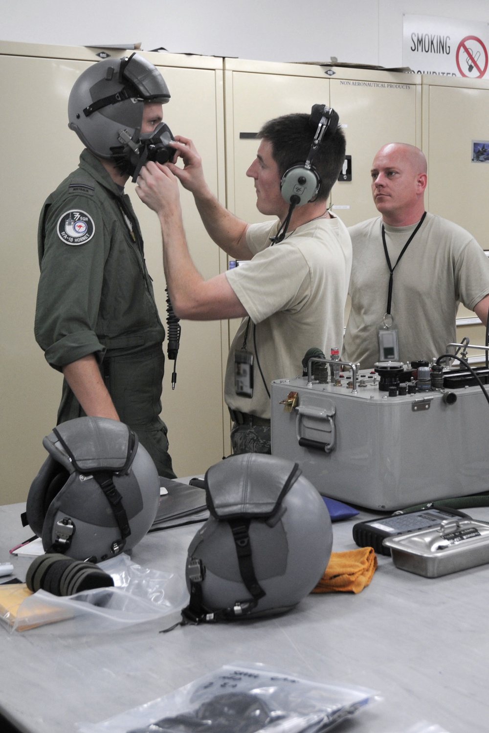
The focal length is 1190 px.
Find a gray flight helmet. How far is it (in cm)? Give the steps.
Pixel: (255, 541)
Edges: (224, 618), (288, 460)
Size in pixels = sqrt((288 - 224)**2 + (618 - 460)**2) = 170 px
Physical size ~ 27.4 cm
Distance from the camera = focal length * physical size / size in pixels = 1190 * 27.4 / 170 = 191.8 cm
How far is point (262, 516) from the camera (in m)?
1.884
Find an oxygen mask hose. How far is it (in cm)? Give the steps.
Pixel: (172, 337)
Edges: (167, 288), (174, 388)
Size in pixels = sqrt((174 - 167)**2 + (388 - 288)**2) = 100 px
Physical size ~ 25.4 cm
Distance from the camera = focal length * physical size / size in pixels = 1190 * 25.4 / 100 = 302.3 cm
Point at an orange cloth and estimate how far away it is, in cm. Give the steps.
Pixel: (348, 571)
Edges: (311, 592), (375, 555)
Size in pixels = sqrt((375 - 311)**2 + (592 - 555)**2) = 74 px
Physical size ~ 12.7 cm
Distance from the camera = focal length * physical size / size in pixels = 1190 * 12.7 / 74 = 204.2 cm
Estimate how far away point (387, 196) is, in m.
3.755
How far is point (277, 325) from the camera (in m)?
2.833
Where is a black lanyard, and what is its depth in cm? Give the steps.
Pixel: (397, 262)
Edges: (386, 313), (424, 212)
Size in pixels = sqrt((424 - 386)**2 + (313 - 212)**2) = 108 px
Physical size ~ 33.5 cm
Distance from the camera = focal length * physical size / size in pixels = 1190 * 33.5 / 108 = 369.1 cm
